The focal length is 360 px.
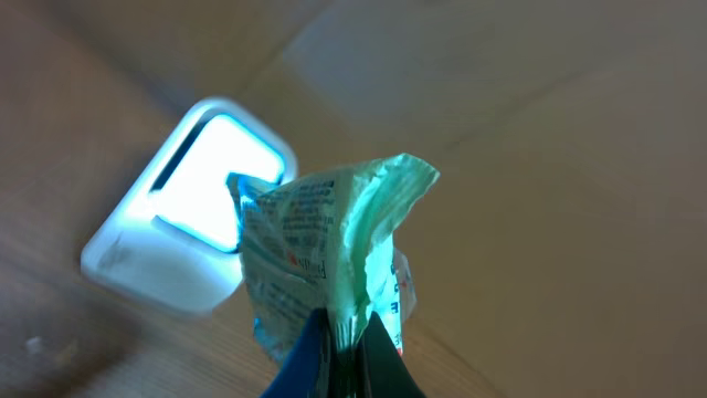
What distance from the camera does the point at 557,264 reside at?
34.3 centimetres

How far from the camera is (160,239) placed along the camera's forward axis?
20.3 cm

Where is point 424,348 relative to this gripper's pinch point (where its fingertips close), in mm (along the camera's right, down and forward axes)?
(88, 145, 329)

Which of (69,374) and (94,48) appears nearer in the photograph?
(69,374)

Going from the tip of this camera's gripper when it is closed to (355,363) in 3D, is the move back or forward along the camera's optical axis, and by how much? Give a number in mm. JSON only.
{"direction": "back", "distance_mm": 18}

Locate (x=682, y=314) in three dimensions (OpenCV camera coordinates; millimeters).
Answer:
(321, 113, 344)

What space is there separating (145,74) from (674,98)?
397 mm

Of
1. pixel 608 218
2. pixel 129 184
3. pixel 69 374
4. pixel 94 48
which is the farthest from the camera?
pixel 608 218

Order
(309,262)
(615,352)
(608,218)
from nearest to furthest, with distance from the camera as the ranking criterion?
(309,262) < (608,218) < (615,352)

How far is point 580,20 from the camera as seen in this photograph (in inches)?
8.69

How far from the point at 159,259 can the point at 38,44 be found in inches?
7.19

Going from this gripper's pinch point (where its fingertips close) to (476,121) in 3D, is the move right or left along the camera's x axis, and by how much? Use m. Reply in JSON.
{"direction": "right", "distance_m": 0.098}

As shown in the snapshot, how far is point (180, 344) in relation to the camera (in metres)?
0.24

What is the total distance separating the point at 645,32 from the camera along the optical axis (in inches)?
8.53

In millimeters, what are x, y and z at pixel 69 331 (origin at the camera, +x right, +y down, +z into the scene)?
(-157, 75, 199)

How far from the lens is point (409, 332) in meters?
0.41

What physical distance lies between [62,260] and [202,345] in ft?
0.33

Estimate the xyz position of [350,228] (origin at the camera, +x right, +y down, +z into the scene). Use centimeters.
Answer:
(0.0, 0.7, 8.5)

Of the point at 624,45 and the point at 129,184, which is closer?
the point at 624,45

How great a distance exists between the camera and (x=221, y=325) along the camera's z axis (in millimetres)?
262

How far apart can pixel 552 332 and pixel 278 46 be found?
41.2 centimetres

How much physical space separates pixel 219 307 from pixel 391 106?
20.3 cm

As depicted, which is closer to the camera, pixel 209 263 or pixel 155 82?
pixel 209 263

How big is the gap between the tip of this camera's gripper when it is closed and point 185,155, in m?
0.17

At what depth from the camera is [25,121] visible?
0.739 ft

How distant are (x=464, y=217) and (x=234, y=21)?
255 millimetres

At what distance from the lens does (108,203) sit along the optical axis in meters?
0.24
